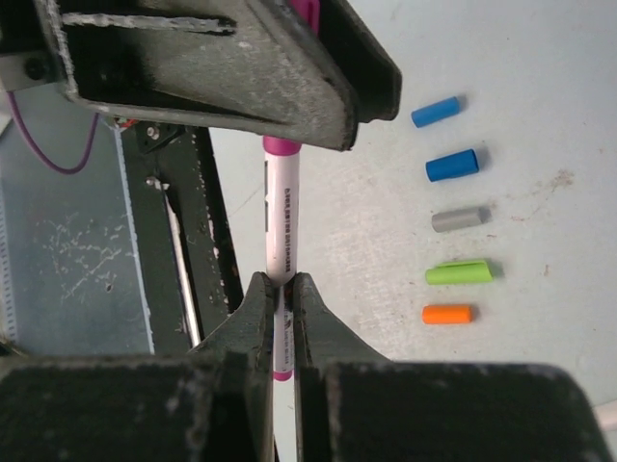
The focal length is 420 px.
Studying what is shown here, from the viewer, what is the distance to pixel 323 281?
13.49 inches

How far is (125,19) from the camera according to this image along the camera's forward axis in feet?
0.336

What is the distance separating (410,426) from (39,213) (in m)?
0.704

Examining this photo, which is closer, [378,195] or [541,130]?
[541,130]

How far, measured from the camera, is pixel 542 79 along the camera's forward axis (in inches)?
10.35

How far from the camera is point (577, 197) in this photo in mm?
252

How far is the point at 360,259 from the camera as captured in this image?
325 mm

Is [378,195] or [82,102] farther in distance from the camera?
[378,195]

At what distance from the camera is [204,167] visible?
1.381 ft

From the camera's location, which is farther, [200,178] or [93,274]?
[93,274]

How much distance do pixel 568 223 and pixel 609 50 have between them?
102mm

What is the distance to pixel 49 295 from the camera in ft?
1.893

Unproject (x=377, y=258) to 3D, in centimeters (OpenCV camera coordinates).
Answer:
(5.2, 2.1, 31.8)

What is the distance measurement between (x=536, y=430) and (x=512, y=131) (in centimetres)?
27.6

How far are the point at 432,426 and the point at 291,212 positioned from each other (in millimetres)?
94

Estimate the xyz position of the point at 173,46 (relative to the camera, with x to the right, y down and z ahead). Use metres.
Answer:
(-0.035, -0.048, 0.106)

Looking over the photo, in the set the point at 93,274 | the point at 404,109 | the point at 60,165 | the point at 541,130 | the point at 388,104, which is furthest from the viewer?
the point at 60,165

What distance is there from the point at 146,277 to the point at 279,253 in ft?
1.241

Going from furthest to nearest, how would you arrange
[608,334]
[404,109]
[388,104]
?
[404,109]
[608,334]
[388,104]

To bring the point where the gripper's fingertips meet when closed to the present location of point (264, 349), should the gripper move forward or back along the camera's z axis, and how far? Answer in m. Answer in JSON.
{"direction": "back", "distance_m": 0.066}

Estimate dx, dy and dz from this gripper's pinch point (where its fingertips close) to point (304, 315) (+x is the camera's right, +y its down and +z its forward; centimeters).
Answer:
(0.8, 0.2, -4.8)

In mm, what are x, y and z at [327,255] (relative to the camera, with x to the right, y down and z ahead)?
(15, 20, 341)

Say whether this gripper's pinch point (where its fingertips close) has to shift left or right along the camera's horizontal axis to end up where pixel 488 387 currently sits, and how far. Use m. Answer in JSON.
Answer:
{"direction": "right", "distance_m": 0.023}

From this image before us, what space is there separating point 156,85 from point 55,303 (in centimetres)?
57.0

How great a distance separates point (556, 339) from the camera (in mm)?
256

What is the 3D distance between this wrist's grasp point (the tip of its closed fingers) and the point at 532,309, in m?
0.188

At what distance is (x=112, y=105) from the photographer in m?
0.114
